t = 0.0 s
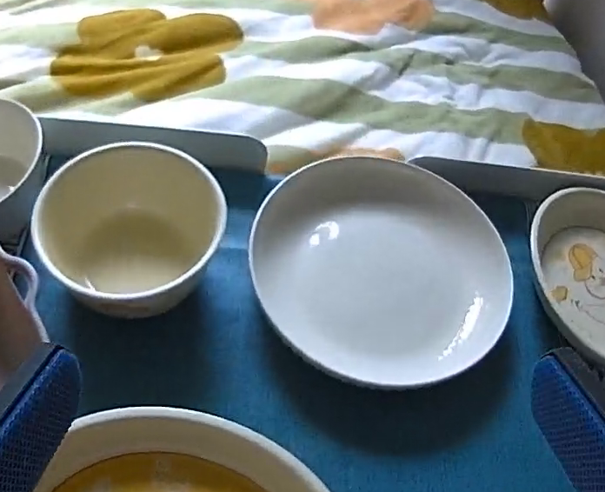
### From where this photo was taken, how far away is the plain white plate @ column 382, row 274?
Looks like 0.370 m.

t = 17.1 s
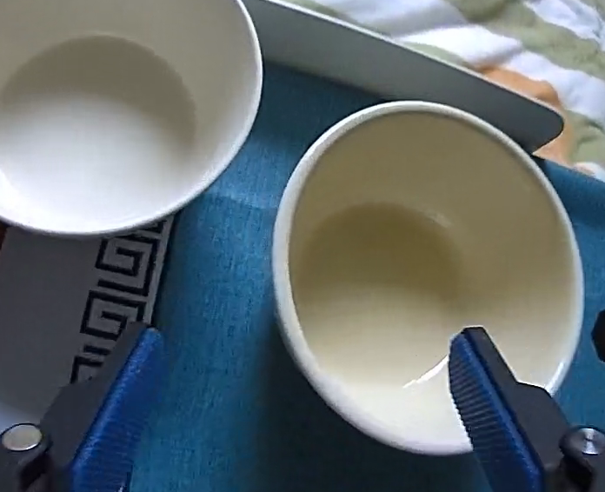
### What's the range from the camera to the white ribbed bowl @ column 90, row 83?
Roughly 0.188 m from the viewpoint.

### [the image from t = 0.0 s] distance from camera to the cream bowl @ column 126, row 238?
I'd say 0.341 m.

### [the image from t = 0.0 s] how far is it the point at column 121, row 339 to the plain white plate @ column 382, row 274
Around 0.181 m.

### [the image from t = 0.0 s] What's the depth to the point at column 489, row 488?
Its depth is about 0.293 m.

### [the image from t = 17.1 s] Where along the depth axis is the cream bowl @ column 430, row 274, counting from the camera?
Approximately 0.212 m.

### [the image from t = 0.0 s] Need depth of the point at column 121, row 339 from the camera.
It's about 0.314 m away.

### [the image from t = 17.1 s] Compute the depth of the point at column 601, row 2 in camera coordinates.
I'd estimate 0.631 m.

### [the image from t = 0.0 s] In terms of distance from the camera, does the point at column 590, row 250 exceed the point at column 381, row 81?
no

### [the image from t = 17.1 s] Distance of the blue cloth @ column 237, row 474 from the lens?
Around 0.181 m.

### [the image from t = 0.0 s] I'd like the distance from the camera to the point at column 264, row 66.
About 0.755 m.

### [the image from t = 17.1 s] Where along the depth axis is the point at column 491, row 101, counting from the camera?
Close to 0.226 m.

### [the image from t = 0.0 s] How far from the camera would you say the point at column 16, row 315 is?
It's about 0.259 m away.

